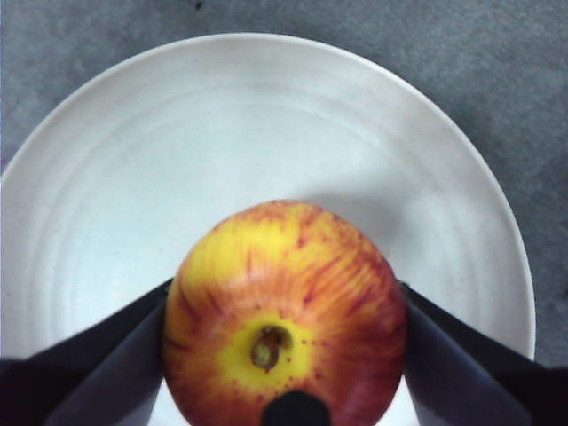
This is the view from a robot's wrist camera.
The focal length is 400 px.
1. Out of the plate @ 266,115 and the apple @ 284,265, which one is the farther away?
The plate.
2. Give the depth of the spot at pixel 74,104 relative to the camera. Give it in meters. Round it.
About 0.15m.
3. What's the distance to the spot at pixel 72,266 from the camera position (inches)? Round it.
About 6in.
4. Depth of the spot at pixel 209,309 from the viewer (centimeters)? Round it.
About 10cm.
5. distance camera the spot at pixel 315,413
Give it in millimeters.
About 68mm.
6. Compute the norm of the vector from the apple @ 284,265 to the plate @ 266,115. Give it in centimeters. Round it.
About 8cm.
